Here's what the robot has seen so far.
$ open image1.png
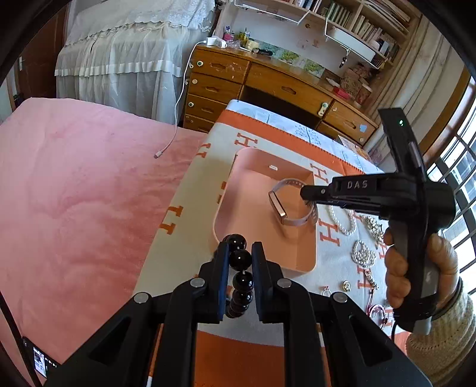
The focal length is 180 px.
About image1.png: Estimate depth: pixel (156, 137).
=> Approx. 0.489 m.
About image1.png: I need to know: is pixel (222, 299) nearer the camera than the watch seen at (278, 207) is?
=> Yep.
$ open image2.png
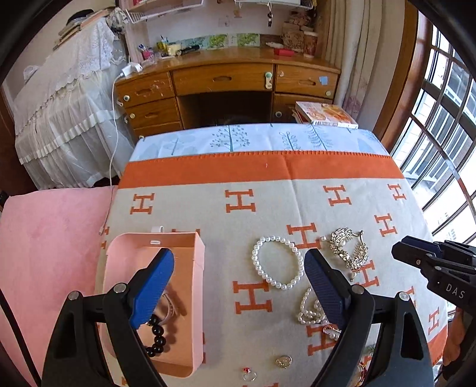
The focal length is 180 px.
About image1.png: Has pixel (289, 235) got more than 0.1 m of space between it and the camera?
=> Yep.
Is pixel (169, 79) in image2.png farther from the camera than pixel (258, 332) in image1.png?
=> Yep.
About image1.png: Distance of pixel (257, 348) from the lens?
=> Approx. 0.161 m.
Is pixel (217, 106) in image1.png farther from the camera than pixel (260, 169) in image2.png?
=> Yep.
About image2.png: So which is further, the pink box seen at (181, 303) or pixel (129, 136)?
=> Pixel (129, 136).
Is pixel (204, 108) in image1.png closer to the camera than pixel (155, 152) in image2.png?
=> Nope.
